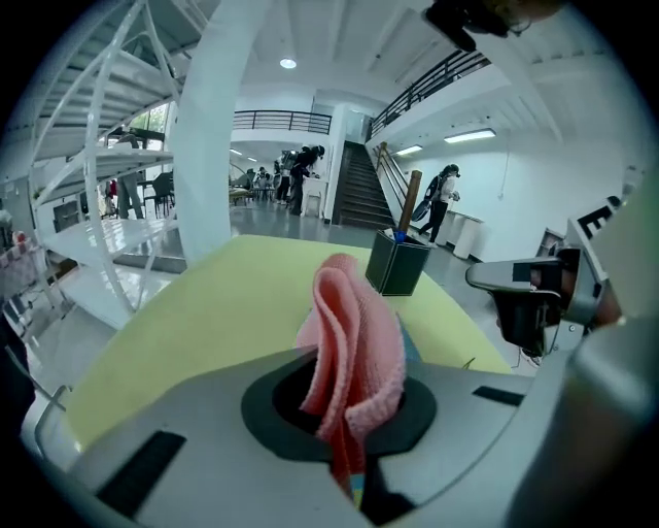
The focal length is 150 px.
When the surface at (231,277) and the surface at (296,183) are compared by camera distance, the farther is the surface at (296,183).
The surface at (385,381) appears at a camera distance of 60mm.
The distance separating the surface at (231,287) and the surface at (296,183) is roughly 3076mm.
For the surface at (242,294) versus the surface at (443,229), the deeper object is the surface at (443,229).
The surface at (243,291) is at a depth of 255mm.
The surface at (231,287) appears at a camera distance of 258mm.
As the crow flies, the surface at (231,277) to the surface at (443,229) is 3658mm.
